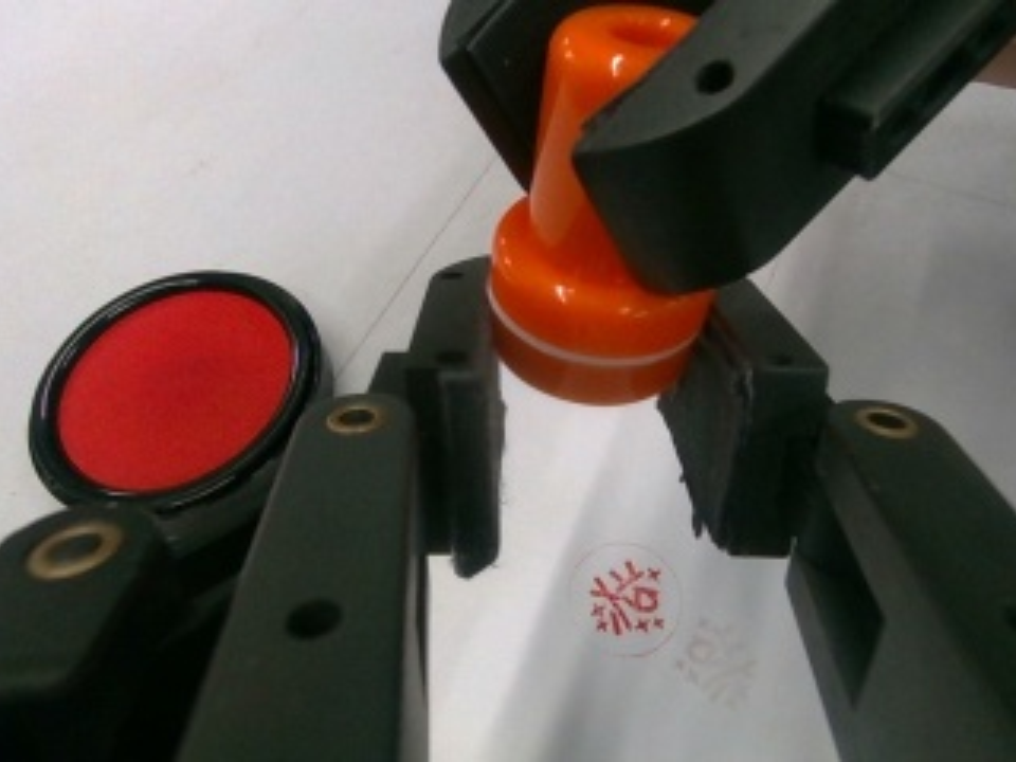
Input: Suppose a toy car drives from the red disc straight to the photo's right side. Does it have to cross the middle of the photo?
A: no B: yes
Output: B
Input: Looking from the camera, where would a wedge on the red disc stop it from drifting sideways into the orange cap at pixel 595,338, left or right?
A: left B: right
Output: B
